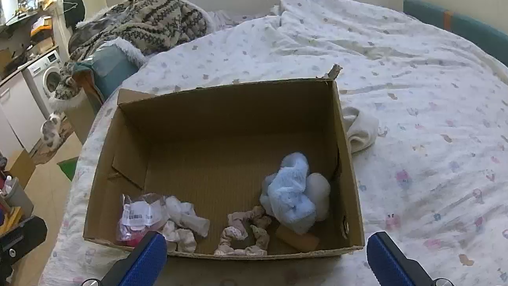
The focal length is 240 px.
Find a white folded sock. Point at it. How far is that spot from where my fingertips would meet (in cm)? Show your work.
Where the fingertips would meet: at (270, 232), depth ≈ 12.9 cm
White folded sock: at (361, 129), depth ≈ 33.8 cm
Forward = object depth - fingertip depth = 33.8 - 12.9 = 20.9 cm
Right of the fingertips ≈ 13.6 cm
Down from the fingertips ≈ -9.0 cm
Distance = √(forward² + right² + down²) = √(20.9² + 13.6² + (-9.0)²) = 26.5 cm
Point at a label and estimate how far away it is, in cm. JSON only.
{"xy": [137, 214], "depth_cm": 25.8}
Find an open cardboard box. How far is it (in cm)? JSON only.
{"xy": [231, 101], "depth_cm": 28.9}
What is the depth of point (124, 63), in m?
0.61
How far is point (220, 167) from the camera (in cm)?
33.8
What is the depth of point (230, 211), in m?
0.30
